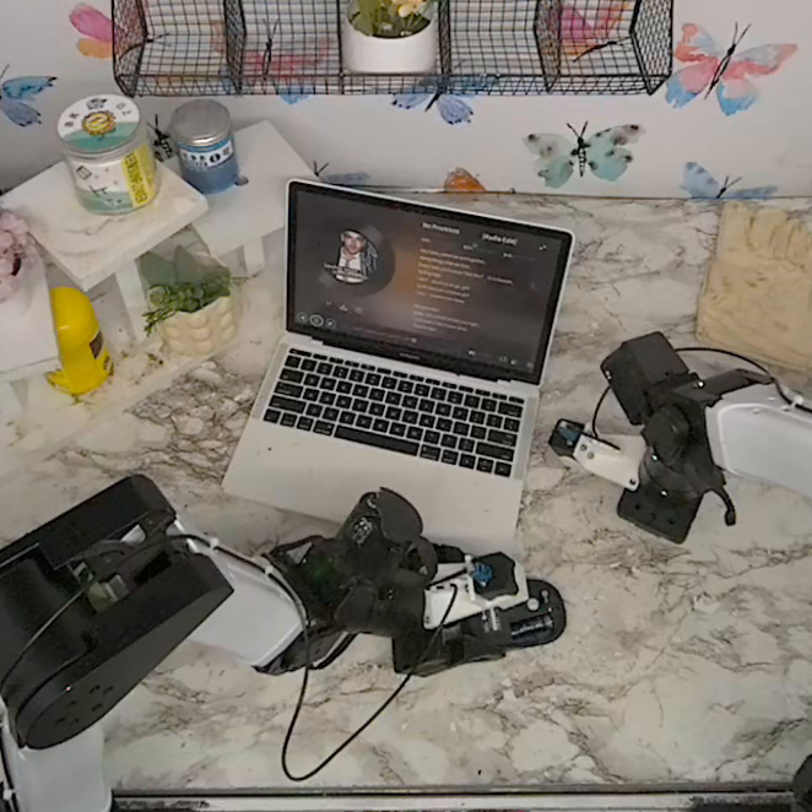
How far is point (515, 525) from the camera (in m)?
0.933
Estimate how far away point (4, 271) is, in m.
0.833
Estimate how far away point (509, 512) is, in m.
0.947
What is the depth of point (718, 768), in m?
0.802
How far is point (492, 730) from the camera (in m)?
0.822
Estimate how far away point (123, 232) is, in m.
0.891
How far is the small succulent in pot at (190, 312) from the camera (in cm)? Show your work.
Edge pixels: (142, 312), (238, 312)
Real size ≈ 10.5 cm
Size in the image = 238 - 142 = 96 px
Focal length ≈ 920 px
Depth = focal length * real size / size in the image = 920 * 10.5 / 96 = 100.6 cm
